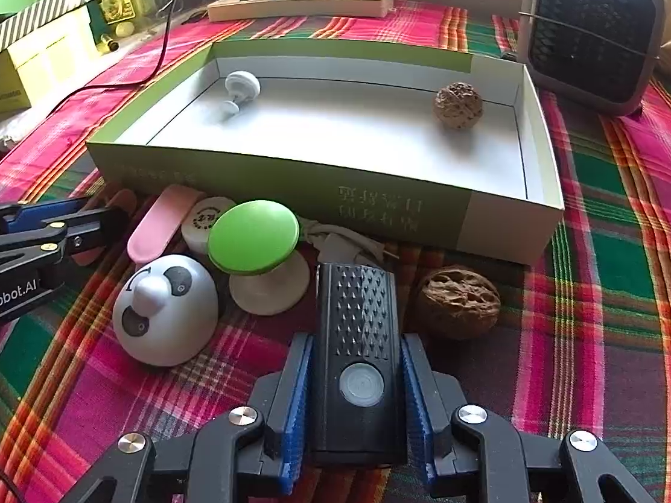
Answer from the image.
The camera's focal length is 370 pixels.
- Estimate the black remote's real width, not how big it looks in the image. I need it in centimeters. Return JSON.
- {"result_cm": 2.6}
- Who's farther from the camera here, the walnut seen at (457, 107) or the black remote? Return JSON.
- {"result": "walnut"}
